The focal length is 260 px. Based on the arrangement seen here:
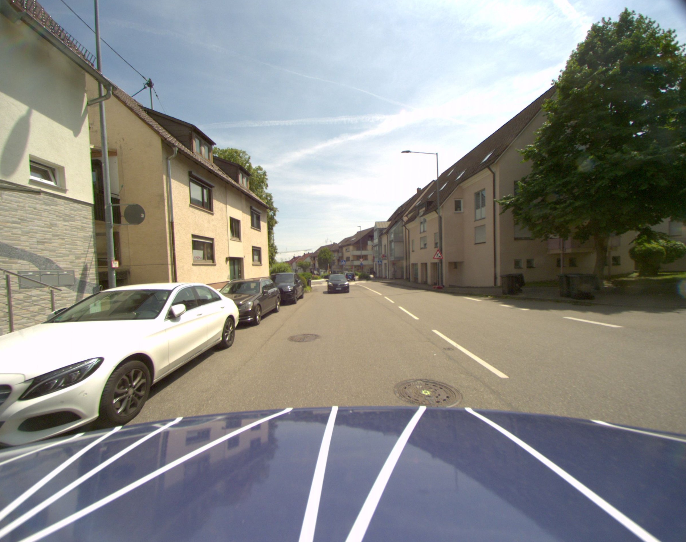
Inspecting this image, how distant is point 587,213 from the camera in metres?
12.3

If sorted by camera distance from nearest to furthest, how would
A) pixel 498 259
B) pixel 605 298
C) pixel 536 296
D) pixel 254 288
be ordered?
pixel 254 288
pixel 605 298
pixel 536 296
pixel 498 259

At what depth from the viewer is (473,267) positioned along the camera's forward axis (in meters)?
21.6

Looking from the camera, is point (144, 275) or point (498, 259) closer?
point (144, 275)

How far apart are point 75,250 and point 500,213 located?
21461 millimetres

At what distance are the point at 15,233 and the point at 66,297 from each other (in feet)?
5.55

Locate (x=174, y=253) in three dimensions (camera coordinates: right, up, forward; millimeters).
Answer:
(-7013, 734, 10613)

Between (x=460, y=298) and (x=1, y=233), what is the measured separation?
654 inches

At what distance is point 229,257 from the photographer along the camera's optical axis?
50.1ft

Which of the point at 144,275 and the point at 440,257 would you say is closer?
the point at 144,275

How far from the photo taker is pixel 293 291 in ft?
44.5

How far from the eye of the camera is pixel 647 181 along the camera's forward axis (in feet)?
35.8

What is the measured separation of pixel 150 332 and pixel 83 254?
5.56m

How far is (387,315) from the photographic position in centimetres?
980

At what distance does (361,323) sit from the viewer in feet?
27.7

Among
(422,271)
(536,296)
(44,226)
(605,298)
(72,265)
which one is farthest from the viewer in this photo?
(422,271)

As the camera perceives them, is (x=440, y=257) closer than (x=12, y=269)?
No

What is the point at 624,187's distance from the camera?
1139 centimetres

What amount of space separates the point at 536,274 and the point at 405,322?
15.2 metres

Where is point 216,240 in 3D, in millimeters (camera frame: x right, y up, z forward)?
(-6895, 1650, 13913)

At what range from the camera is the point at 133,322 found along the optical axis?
14.6 feet

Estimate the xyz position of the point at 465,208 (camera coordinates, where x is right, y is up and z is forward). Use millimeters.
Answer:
(10406, 5302, 22631)

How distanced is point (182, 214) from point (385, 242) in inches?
1424
